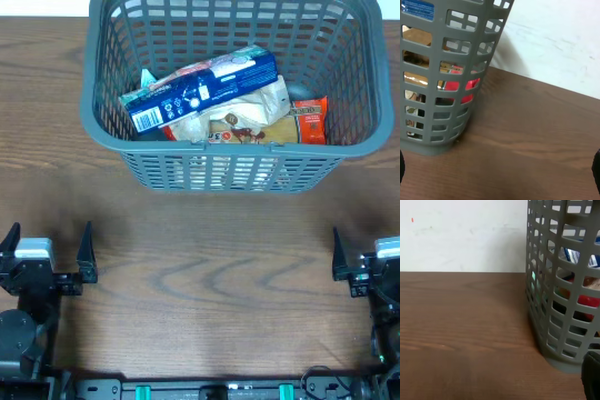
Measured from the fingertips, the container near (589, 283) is 17cm away.
